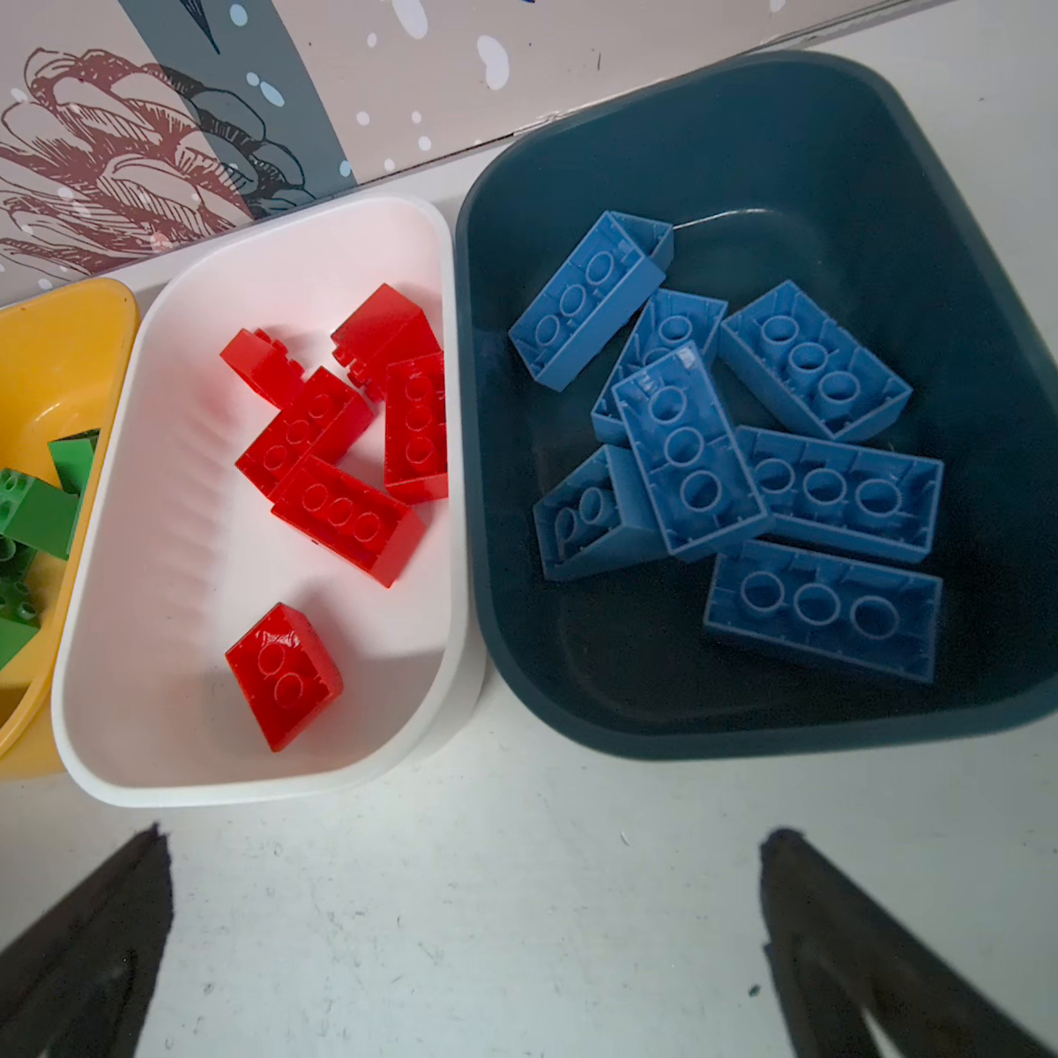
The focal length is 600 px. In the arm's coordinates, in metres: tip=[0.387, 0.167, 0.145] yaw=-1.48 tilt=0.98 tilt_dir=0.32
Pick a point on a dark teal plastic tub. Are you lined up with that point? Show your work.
Dark teal plastic tub: pixel (778, 152)
Spot straight below the gripper: (588, 851)
Error right in the image ≈ 0.113 m
Error up in the image ≈ 0.248 m
Image right, in the arm's axes = (cos(yaw), sin(yaw)) = (cos(-1.48), sin(-1.48)) = (0.091, -0.996)
Image up, in the arm's axes = (-sin(yaw), cos(yaw)) = (0.996, 0.091)
Move = error right · image right + error up · image up = 0.113 · (0.091, -0.996) + 0.248 · (0.996, 0.091) = (0.257, -0.090) m
Target = tip + move = (0.387, 0.167) + (0.257, -0.090) = (0.644, 0.077) m
Length of the move = √(0.257² + (-0.090)²) = 0.272 m
Lined up (within 0.02 m)? 0.272 ≥ 0.02, so no
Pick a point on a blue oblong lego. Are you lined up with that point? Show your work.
Blue oblong lego: pixel (589, 299)
Spot straight below the gripper: (588, 851)
Error right in the image ≈ 0.028 m
Error up in the image ≈ 0.196 m
Image right, in the arm's axes = (cos(yaw), sin(yaw)) = (cos(-1.48), sin(-1.48)) = (0.091, -0.996)
Image up, in the arm's axes = (-sin(yaw), cos(yaw)) = (0.996, 0.091)
Move = error right · image right + error up · image up = 0.028 · (0.091, -0.996) + 0.196 · (0.996, 0.091) = (0.198, -0.010) m
Target = tip + move = (0.387, 0.167) + (0.198, -0.010) = (0.585, 0.157) m
Length of the move = √(0.198² + (-0.010)²) = 0.198 m
Lined up (within 0.02 m)? 0.198 ≥ 0.02, so no
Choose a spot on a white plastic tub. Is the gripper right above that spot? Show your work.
White plastic tub: pixel (189, 556)
Spot straight below the gripper: (588, 851)
Error right in the image ≈ -0.176 m
Error up in the image ≈ 0.120 m
Image right, in the arm's axes = (cos(yaw), sin(yaw)) = (cos(-1.48), sin(-1.48)) = (0.091, -0.996)
Image up, in the arm's axes = (-sin(yaw), cos(yaw)) = (0.996, 0.091)
Move = error right · image right + error up · image up = -0.176 · (0.091, -0.996) + 0.120 · (0.996, 0.091) = (0.104, 0.186) m
Target = tip + move = (0.387, 0.167) + (0.104, 0.186) = (0.491, 0.353) m
Length of the move = √(0.104² + 0.186²) = 0.213 m
Lined up (within 0.02 m)? 0.213 ≥ 0.02, so no
